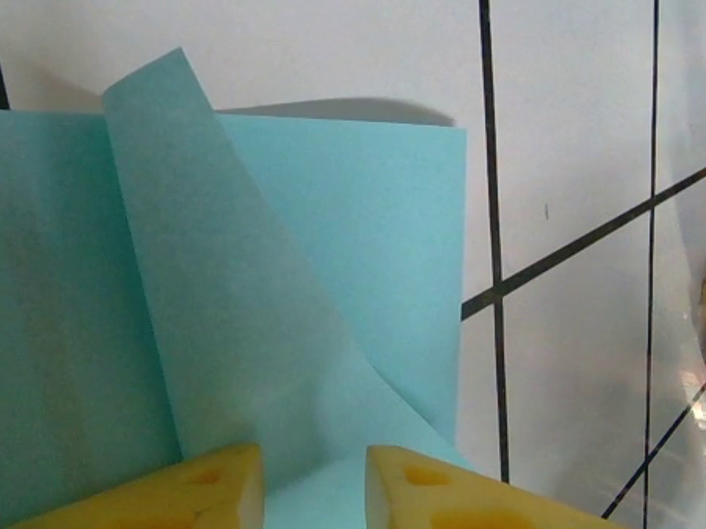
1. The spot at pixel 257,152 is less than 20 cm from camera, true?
Yes.
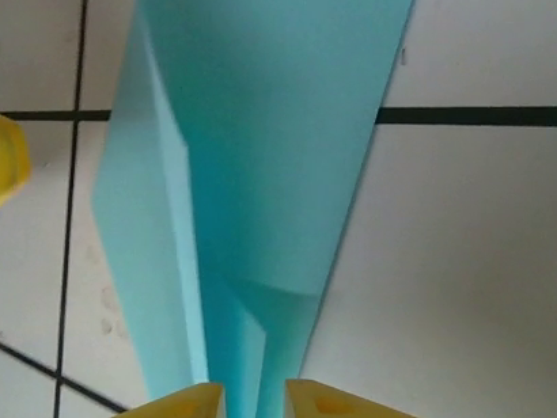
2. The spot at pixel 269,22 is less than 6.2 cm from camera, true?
No.
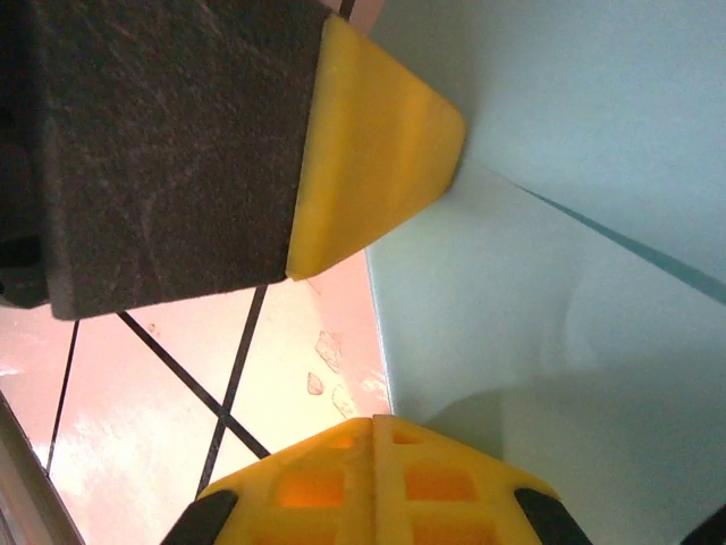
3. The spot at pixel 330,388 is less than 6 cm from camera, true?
No.
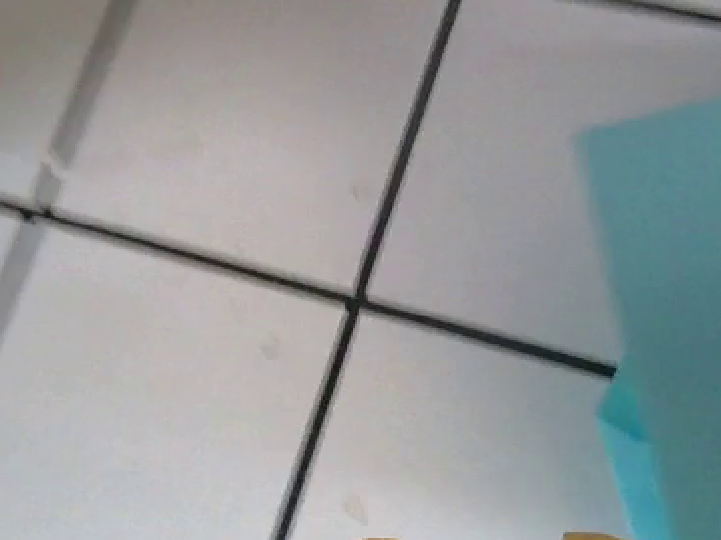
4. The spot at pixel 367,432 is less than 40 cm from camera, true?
Yes.
